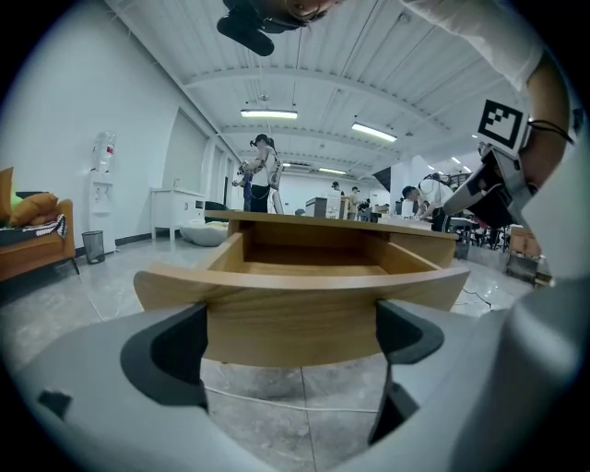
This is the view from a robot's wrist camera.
Can you tell me which is farther away, the surface at <312, 300> or the surface at <348, 153>? -> the surface at <348, 153>
In three-dimensional space, how far apart are the surface at <312, 300> and the surface at <329, 134>? -> approximately 14.9 ft
Guess how far the surface at <216, 242> is from the lens. -> approximately 5.6 ft
Compute the norm of the vector from the surface at <348, 153> to the surface at <371, 136>. -> approximately 4.1 ft
